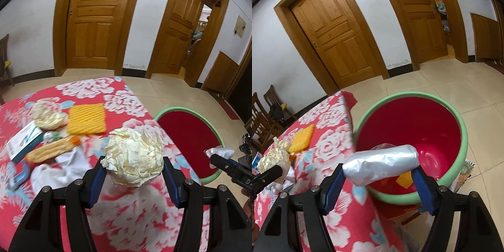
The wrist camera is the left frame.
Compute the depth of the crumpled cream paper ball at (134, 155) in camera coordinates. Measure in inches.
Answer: 3.6 in
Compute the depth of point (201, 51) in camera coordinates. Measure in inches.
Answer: 55.6 in
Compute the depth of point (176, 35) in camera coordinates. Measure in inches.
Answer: 55.1 in
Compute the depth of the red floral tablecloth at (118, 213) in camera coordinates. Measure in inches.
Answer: 5.4 in
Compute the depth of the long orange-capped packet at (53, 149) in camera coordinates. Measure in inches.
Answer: 6.0 in
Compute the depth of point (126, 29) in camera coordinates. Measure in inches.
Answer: 43.4 in
